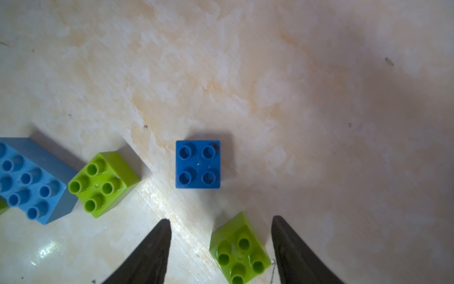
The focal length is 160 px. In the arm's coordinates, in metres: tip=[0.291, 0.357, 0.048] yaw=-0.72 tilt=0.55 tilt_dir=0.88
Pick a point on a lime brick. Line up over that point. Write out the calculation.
Lime brick: pixel (239, 248)
Going straight down, the gripper lands at: (222, 207)
Gap right in the picture ≈ 0.011 m
Gap up in the picture ≈ -0.016 m
Picture right, in the arm's axes = (cos(yaw), sin(yaw)) = (cos(-0.72), sin(-0.72)) = (0.752, -0.659)
Picture up, in the arm's axes = (-sin(yaw), cos(yaw)) = (0.659, 0.752)
Move = gap right * picture right + gap up * picture up = 0.011 * (0.752, -0.659) + (-0.016) * (0.659, 0.752) = (-0.002, -0.019) m
New position = tip + move = (0.291, 0.357) + (-0.002, -0.019) = (0.289, 0.338) m
Length of the move = sqrt((-0.002)^2 + (-0.019)^2) = 0.019 m
Lined up already (within 0.02 m)? 0.019 < 0.02, so yes
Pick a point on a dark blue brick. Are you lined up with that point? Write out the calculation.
Dark blue brick: pixel (197, 164)
Going straight down, the gripper lands at: (222, 207)
Gap right in the picture ≈ -0.018 m
Gap up in the picture ≈ 0.034 m
Picture right, in the arm's axes = (cos(yaw), sin(yaw)) = (cos(-0.72), sin(-0.72)) = (0.752, -0.659)
Picture up, in the arm's axes = (-sin(yaw), cos(yaw)) = (0.659, 0.752)
Move = gap right * picture right + gap up * picture up = -0.018 * (0.752, -0.659) + 0.034 * (0.659, 0.752) = (0.009, 0.037) m
New position = tip + move = (0.291, 0.357) + (0.009, 0.037) = (0.300, 0.394) m
Length of the move = sqrt(0.009^2 + 0.037^2) = 0.038 m
Lined up (within 0.02 m)? 0.038 >= 0.02, so no
